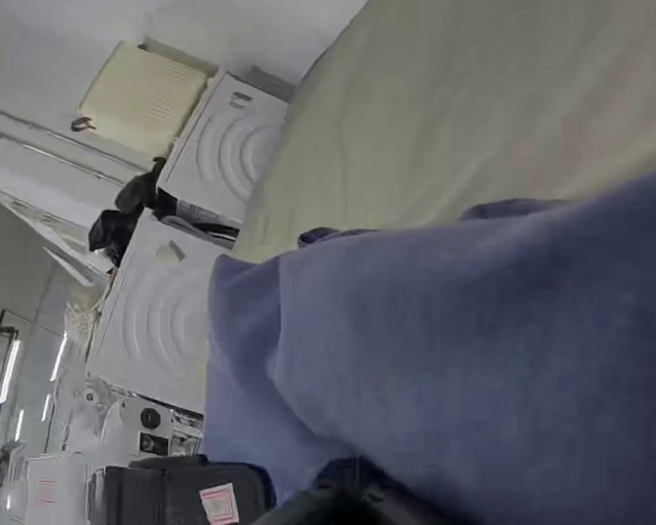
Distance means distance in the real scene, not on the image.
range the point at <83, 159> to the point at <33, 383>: 83.3 inches
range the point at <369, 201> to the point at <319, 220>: 4.2 inches
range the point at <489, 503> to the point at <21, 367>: 155.1 inches
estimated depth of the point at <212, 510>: 6.1 inches
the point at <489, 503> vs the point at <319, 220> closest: the point at <489, 503>
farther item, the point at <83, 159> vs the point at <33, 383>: the point at <33, 383>
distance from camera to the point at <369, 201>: 10.6 inches
